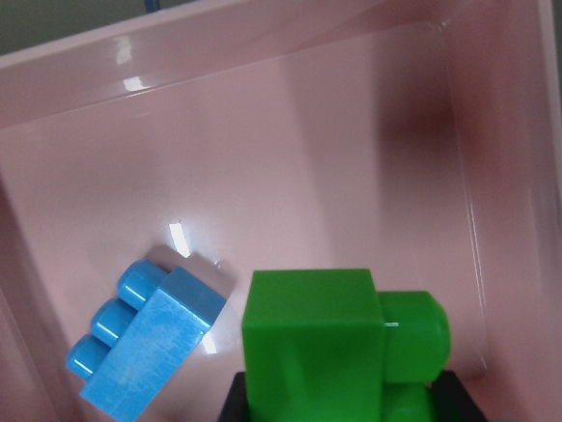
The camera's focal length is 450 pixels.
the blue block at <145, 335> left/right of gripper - left
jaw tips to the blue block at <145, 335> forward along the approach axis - 96 mm
